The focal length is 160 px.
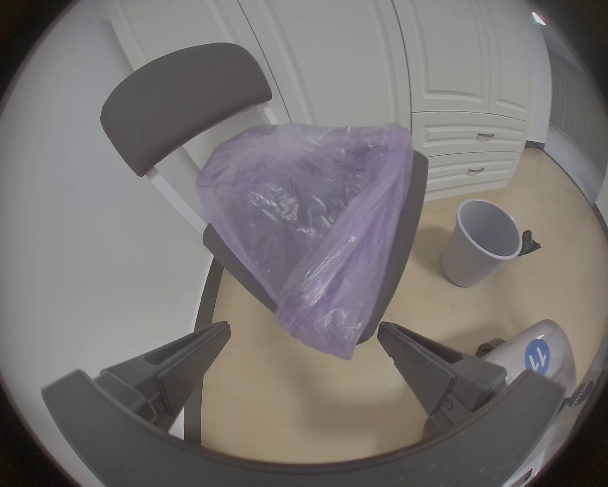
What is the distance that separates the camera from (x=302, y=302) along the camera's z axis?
8.8 centimetres

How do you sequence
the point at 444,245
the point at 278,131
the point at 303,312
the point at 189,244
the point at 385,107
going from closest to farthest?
the point at 303,312, the point at 278,131, the point at 385,107, the point at 444,245, the point at 189,244

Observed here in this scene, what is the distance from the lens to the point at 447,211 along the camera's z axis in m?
0.630

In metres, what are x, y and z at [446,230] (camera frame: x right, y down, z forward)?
(0.629, -0.058, 0.580)

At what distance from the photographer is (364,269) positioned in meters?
0.107

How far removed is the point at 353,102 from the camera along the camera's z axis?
393mm

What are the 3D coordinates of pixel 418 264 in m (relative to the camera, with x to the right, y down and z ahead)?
(0.441, 0.080, 0.551)

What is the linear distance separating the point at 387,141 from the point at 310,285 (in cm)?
28.1

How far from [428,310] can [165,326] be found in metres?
0.959

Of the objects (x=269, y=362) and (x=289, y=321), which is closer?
(x=289, y=321)

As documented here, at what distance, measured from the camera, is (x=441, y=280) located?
0.482 meters

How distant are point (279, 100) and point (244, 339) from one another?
0.864m

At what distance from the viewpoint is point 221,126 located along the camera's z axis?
0.433 m

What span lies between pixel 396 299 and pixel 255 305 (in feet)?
1.874

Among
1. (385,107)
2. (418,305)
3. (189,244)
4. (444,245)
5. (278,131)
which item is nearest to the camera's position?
(278,131)

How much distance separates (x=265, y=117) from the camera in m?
0.385

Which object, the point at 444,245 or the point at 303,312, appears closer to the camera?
the point at 303,312

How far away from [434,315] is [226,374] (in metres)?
0.813

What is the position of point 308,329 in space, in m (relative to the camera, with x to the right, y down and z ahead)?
(0.003, 0.048, 0.087)

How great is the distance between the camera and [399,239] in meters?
0.166

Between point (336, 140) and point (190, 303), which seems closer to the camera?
point (336, 140)

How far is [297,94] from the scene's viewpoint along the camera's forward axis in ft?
1.248

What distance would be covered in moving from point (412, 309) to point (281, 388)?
1.718 feet
